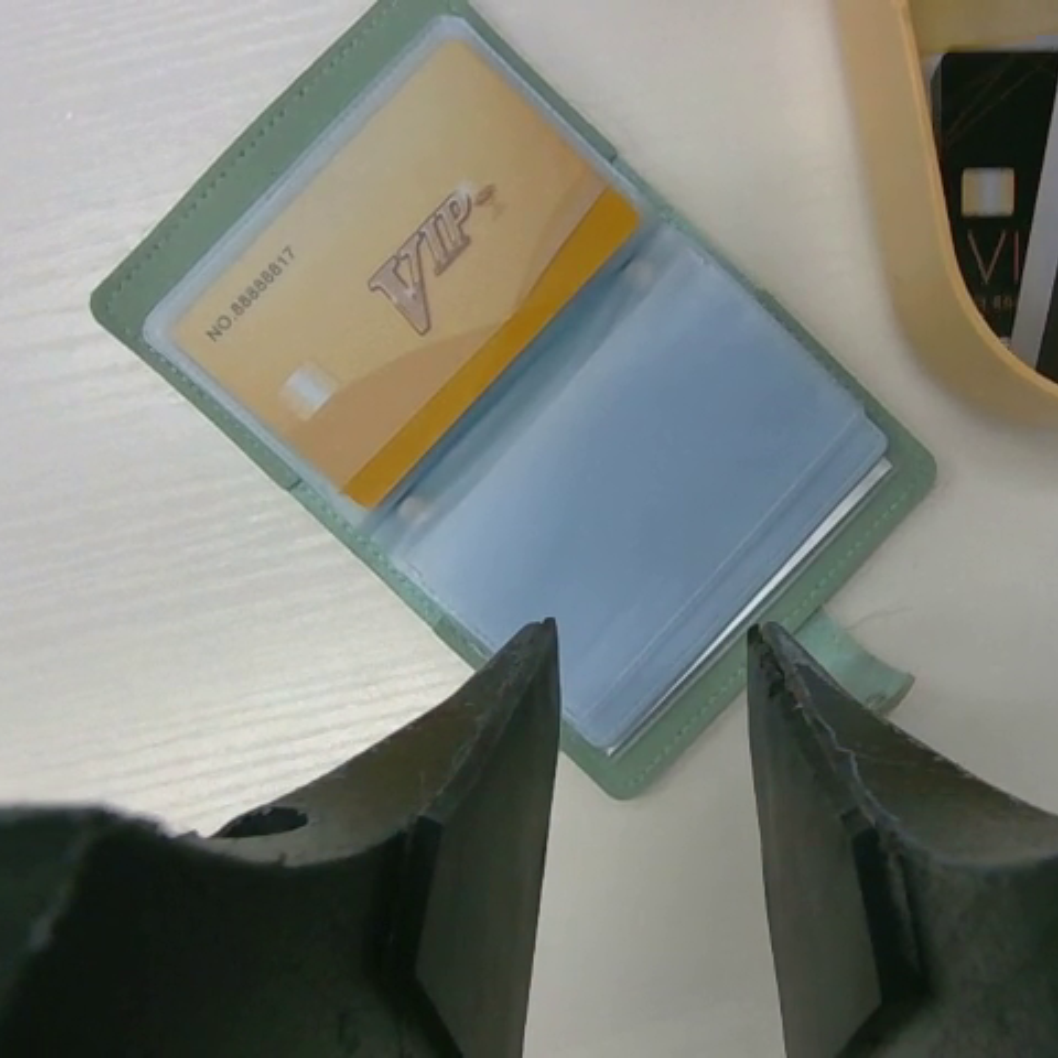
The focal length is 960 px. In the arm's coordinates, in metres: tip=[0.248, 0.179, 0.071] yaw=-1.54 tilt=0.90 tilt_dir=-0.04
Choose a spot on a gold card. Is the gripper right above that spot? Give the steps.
Gold card: pixel (358, 325)
Spot straight below the gripper: (631, 611)
Offset right in the image ≈ -0.056 m
Offset up in the image ≈ 0.060 m
Image right, in the arm's axes = (cos(yaw), sin(yaw)) = (cos(-1.54), sin(-1.54)) = (0.031, -1.000)
Image up, in the arm's axes = (-sin(yaw), cos(yaw)) = (1.000, 0.031)
Move = offset right × image right + offset up × image up = -0.056 × (0.031, -1.000) + 0.060 × (1.000, 0.031) = (0.058, 0.058) m
Goal = tip + move = (0.248, 0.179) + (0.058, 0.058) = (0.306, 0.237) m
Length of the move = √(0.058² + 0.058²) = 0.082 m
Lined up (within 0.02 m)? 0.082 ≥ 0.02, so no
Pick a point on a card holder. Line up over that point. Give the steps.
Card holder: pixel (538, 406)
Spot straight below the gripper: (631, 611)
Offset right in the image ≈ -0.020 m
Offset up in the image ≈ 0.044 m
Image right, in the arm's axes = (cos(yaw), sin(yaw)) = (cos(-1.54), sin(-1.54)) = (0.031, -1.000)
Image up, in the arm's axes = (-sin(yaw), cos(yaw)) = (1.000, 0.031)
Move = offset right × image right + offset up × image up = -0.020 × (0.031, -1.000) + 0.044 × (1.000, 0.031) = (0.043, 0.021) m
Goal = tip + move = (0.248, 0.179) + (0.043, 0.021) = (0.291, 0.200) m
Length of the move = √(0.043² + 0.021²) = 0.048 m
Lined up before the move (within 0.02 m)? 0.048 ≥ 0.02, so no
